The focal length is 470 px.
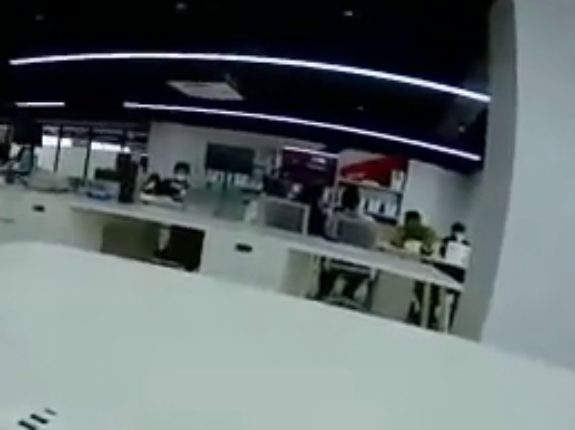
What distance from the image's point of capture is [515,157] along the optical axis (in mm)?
2184

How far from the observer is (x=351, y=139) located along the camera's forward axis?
546.5 cm

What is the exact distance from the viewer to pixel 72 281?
555mm

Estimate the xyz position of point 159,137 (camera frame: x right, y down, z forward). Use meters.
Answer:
(-1.350, -0.869, 4.971)

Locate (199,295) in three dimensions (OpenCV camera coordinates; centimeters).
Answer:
(-11.8, 10.8, 62.2)

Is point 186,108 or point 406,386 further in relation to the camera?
point 186,108

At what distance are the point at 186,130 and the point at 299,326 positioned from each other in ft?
15.519

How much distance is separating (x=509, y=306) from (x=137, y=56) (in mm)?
4112

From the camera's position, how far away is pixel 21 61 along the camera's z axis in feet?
15.113

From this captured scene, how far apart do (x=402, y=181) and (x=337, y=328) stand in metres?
5.134

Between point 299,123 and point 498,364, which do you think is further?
point 299,123

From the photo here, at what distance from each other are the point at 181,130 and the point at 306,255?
3066 millimetres

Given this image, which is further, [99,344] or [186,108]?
[186,108]

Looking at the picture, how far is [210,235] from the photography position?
225.6 cm

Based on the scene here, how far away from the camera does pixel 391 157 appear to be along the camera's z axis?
5.559 m

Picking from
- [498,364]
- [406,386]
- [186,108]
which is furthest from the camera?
[186,108]

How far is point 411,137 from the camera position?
5.296 m

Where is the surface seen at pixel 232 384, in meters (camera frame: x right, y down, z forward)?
(-0.038, 0.126, 0.335)

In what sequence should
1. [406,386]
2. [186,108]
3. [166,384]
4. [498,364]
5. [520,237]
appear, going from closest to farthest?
1. [166,384]
2. [406,386]
3. [498,364]
4. [520,237]
5. [186,108]

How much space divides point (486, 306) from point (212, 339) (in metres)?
2.027

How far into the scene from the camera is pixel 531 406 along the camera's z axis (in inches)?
16.91

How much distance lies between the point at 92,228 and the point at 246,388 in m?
2.450

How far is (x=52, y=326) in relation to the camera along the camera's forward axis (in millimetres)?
372
